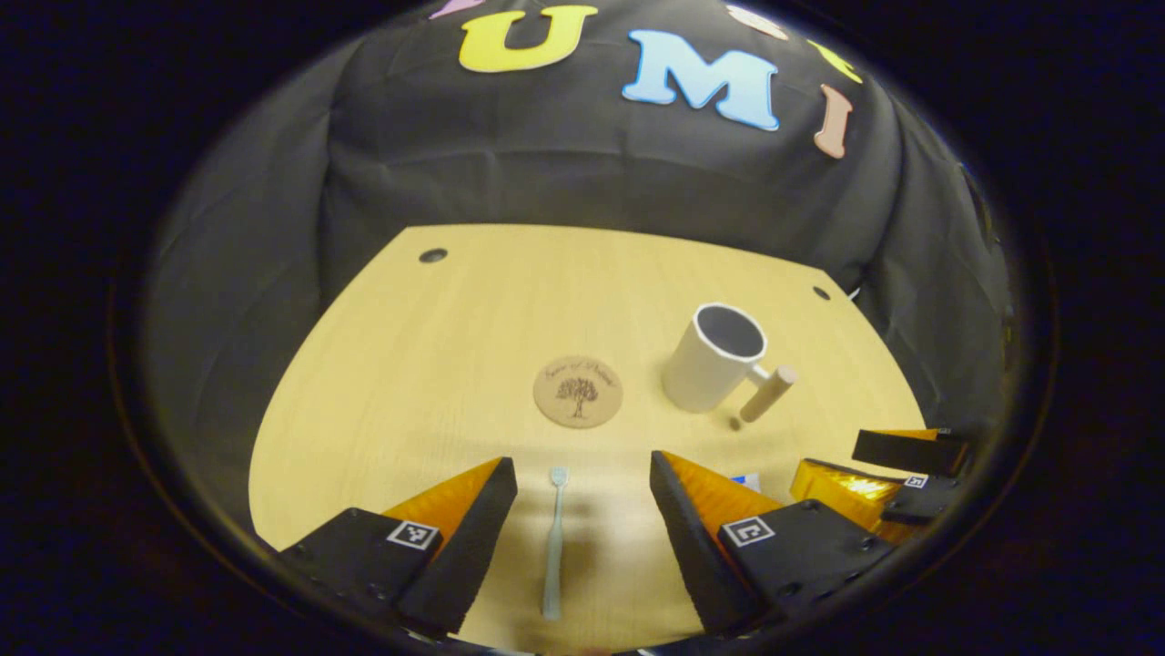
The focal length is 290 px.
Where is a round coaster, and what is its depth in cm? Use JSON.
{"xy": [576, 384], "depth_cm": 30.9}
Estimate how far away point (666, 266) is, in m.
0.53
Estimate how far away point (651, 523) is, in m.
0.20
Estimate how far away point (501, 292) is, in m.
0.42
